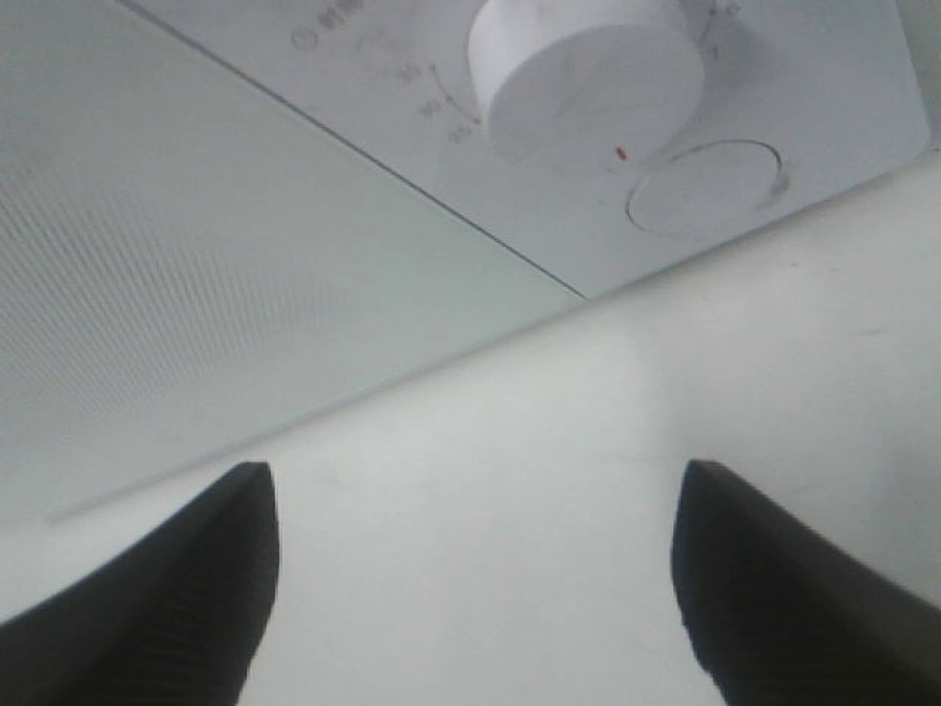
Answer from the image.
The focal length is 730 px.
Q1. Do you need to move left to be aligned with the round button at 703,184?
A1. No.

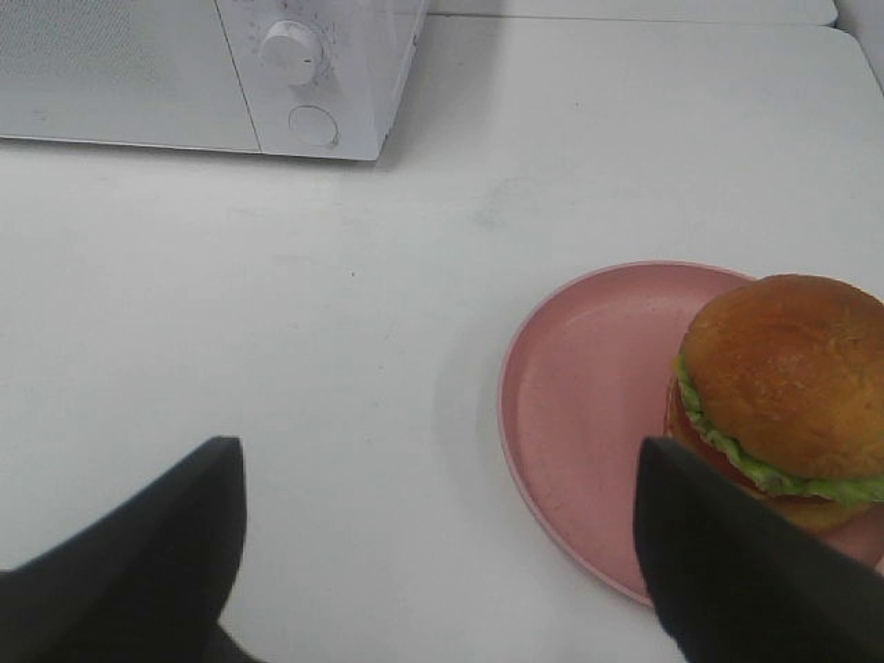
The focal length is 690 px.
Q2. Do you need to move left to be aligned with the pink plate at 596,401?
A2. No.

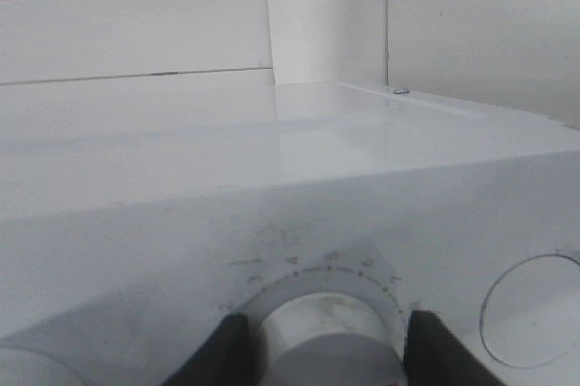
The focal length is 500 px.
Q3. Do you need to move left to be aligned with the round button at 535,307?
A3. No.

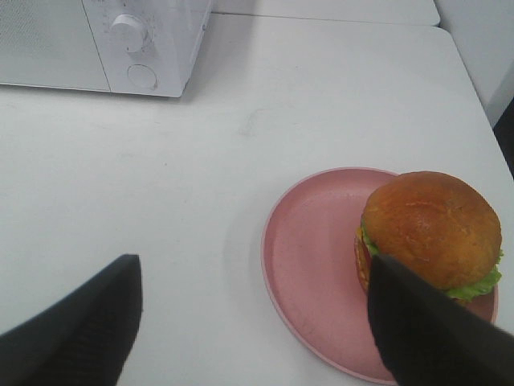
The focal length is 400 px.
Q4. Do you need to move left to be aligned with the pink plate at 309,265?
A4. No.

